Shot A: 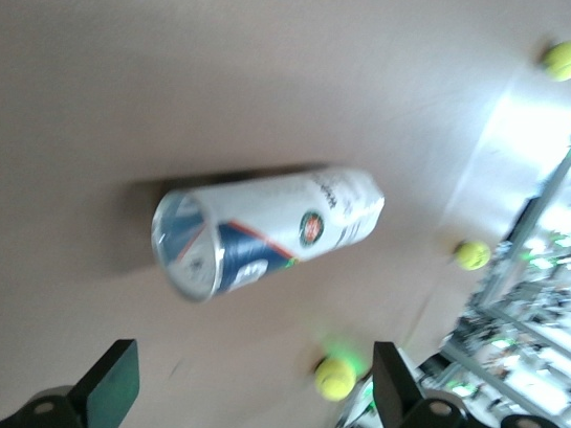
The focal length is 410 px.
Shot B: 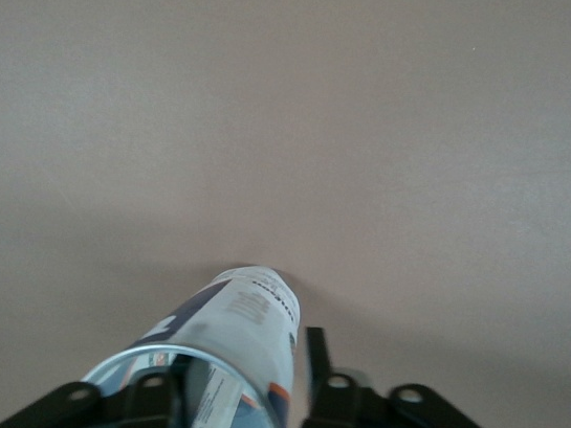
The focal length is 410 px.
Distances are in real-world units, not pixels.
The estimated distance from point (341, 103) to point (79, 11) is 9.3 inches.
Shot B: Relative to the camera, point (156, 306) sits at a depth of 13.2 inches.
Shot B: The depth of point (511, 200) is 12.3 inches.
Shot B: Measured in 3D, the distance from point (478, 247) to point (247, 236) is 7.1 inches.
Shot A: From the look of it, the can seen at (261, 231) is 11.1 inches from the camera.
